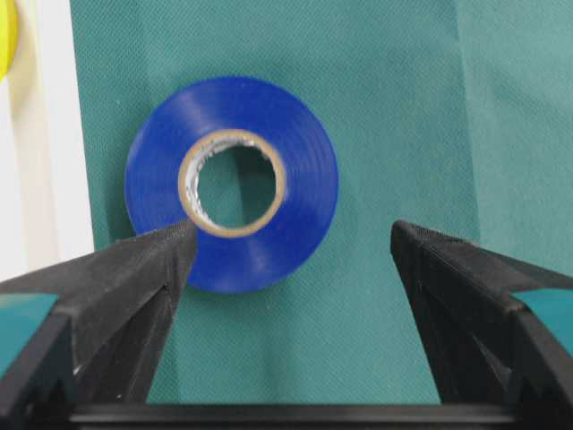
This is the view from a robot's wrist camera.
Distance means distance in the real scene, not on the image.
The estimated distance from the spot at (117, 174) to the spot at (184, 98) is 42 mm.
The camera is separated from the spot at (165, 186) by 194 mm.
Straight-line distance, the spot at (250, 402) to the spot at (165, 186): 84 mm.
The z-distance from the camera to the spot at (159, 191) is 194 mm.
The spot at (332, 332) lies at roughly 207 mm from the camera.
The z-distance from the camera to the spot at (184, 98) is 194 mm.
